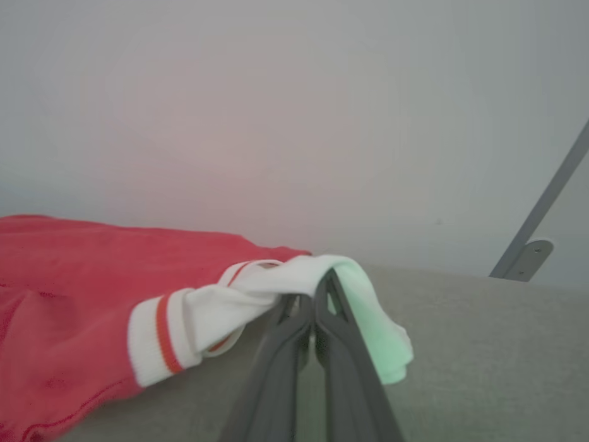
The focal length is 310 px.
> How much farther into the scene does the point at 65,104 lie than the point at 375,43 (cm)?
Around 7.1cm.
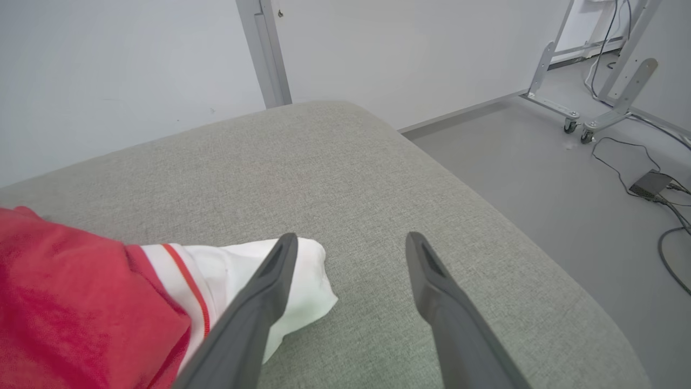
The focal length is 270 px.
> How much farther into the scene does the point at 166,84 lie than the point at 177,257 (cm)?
Around 30.7cm.
